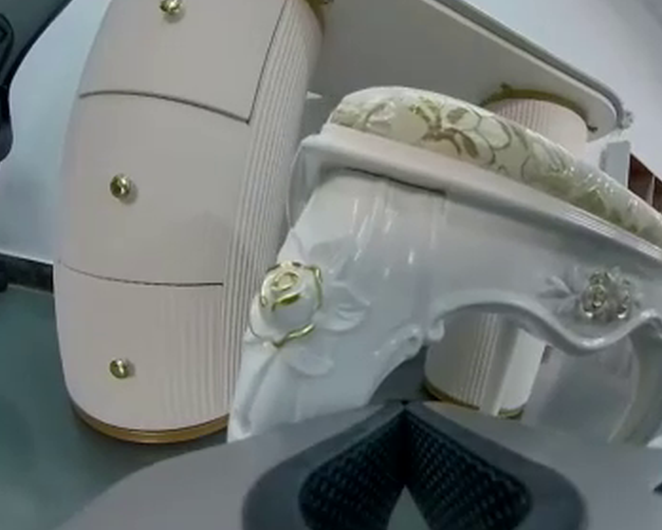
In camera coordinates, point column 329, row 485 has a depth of 6.8 centimeters.
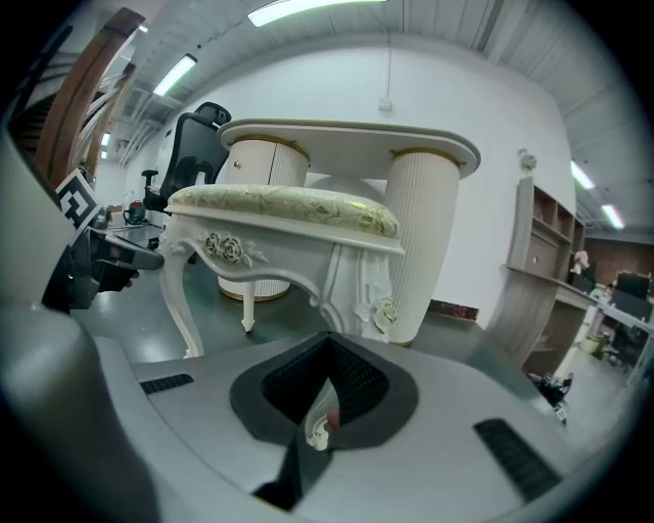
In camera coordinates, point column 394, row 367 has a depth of 6.2 centimeters.
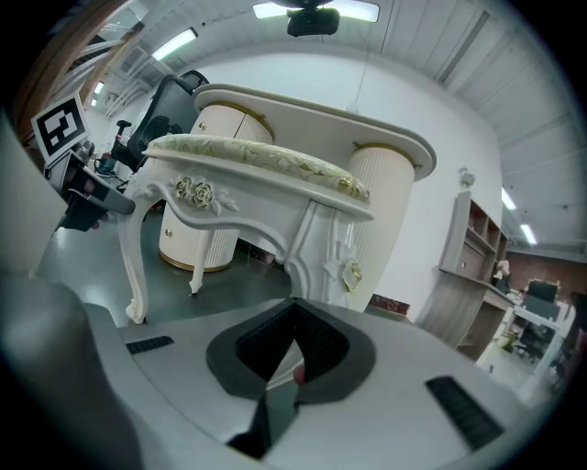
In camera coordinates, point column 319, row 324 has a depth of 7.5 centimeters.
